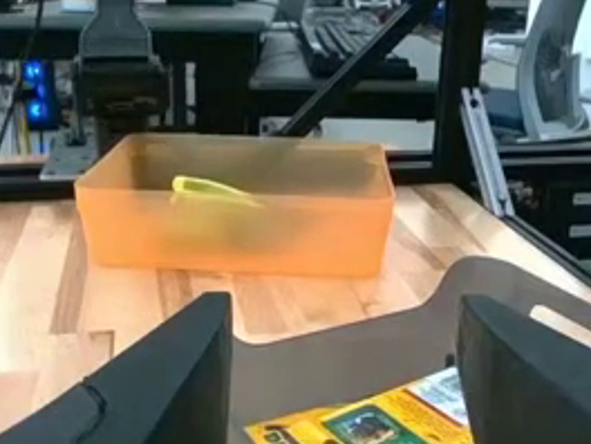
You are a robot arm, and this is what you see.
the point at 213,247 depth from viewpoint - 576 mm
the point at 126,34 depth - 695 mm
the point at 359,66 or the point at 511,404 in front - the point at 511,404
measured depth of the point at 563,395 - 75 mm
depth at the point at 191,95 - 1013 mm
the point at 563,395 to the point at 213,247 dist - 509 mm
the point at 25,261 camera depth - 591 mm
